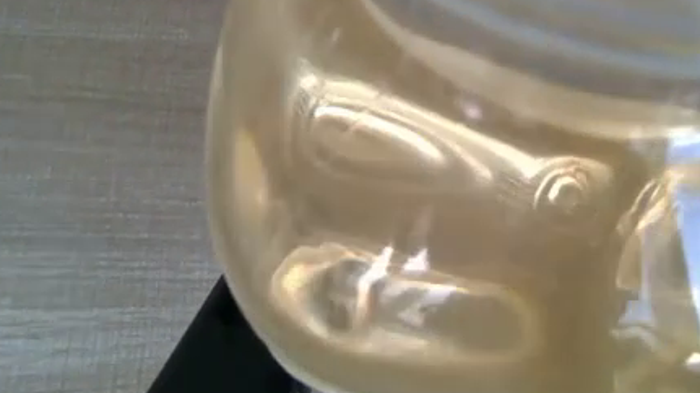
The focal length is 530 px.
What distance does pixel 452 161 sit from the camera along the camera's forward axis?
18.2 cm

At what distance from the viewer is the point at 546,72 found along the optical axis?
0.709 ft

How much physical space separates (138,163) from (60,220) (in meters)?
0.033

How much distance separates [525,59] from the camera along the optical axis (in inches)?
8.66

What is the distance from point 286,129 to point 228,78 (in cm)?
4.1

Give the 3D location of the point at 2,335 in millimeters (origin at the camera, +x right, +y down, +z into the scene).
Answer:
(-110, 44, 181)

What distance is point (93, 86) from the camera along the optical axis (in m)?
0.225

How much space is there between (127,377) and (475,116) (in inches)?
5.92

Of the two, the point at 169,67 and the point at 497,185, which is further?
the point at 169,67

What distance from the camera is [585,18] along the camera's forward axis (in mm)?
234

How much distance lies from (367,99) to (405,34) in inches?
1.67

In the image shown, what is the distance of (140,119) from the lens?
0.222 m

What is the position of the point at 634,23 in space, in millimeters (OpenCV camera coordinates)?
(135, -82, 232)

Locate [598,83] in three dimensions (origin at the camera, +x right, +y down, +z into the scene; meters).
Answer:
(0.106, -0.049, 0.213)

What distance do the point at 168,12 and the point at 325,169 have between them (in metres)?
0.119

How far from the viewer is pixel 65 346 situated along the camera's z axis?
0.181m

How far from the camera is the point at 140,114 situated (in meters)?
0.222

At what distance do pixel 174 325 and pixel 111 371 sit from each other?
2.3cm

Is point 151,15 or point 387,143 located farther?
point 151,15

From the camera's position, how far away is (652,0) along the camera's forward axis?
23.9cm
